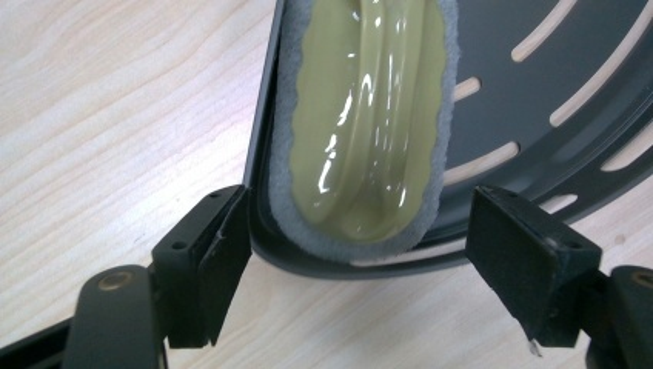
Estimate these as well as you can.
1. Depth-wise, which is further back, the surface at (253, 159) or the surface at (601, 114)?
the surface at (601, 114)
2. For this image, determine the depth of the surface at (236, 317). Roughly is fine. Write numbers in words.
seven inches
3. Range to the surface at (57, 239)? Roughly is fine. Write numbers in words.
seven inches
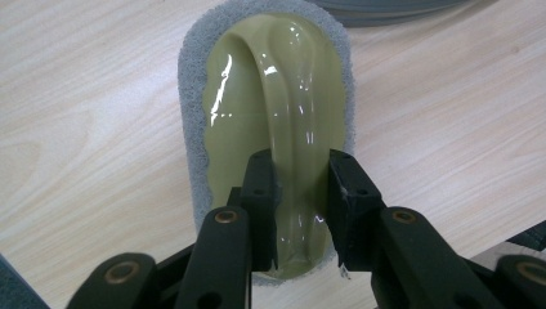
4. Depth-wise, which is further back, the surface at (465, 80) or the surface at (255, 166)?
the surface at (465, 80)
5. For this image, determine the depth of the surface at (146, 56). Roughly is fine. Write numbers in words.
seven inches
6. Range to the surface at (164, 80)? Roughly is fine. Write numbers in words.
seven inches
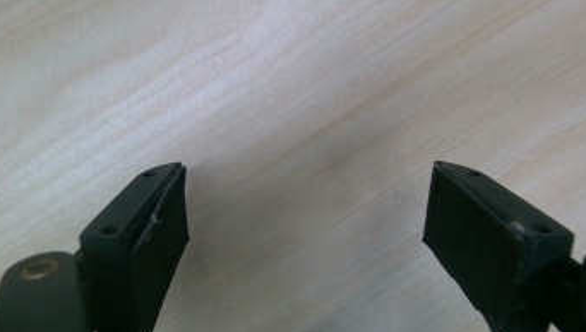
7. For this image, determine the depth of the surface at (134, 190). Roughly is fine. Write numbers in words.
three inches
8. Range to the surface at (340, 141)? Roughly is fine. Write numbers in words.
five inches
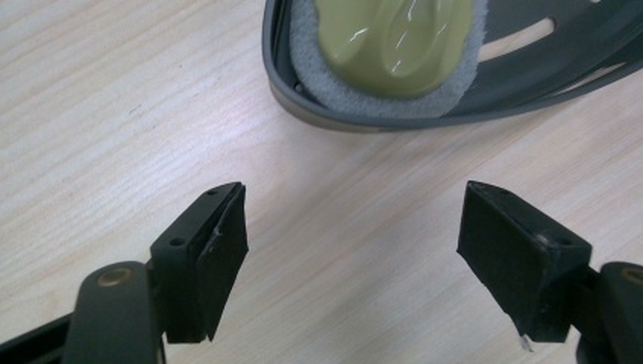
9. For this image, determine the depth of the surface at (530, 249). Roughly is fine. Write numbers in words.
three inches
10. Range to the surface at (614, 223)? Roughly is fine. Write numbers in words.
seven inches
